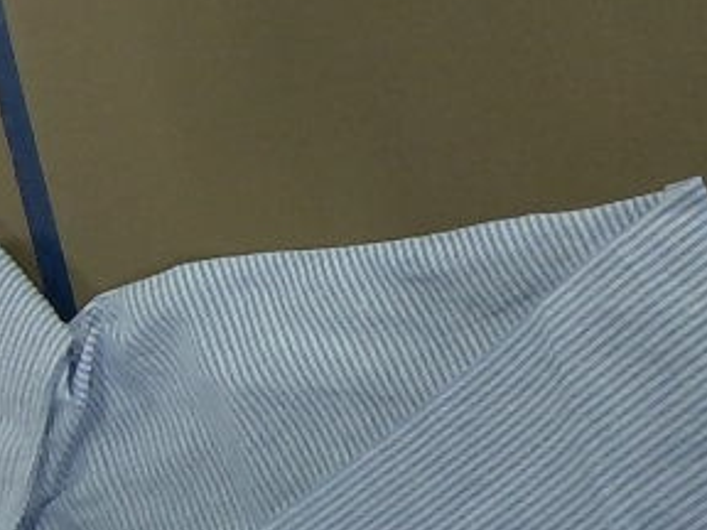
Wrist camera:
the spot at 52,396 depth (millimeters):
343
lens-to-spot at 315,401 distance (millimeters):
307
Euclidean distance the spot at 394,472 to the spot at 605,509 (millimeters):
57
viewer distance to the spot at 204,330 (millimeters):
318
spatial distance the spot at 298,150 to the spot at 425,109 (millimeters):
39
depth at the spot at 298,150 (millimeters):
309
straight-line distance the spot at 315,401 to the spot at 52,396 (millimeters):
85
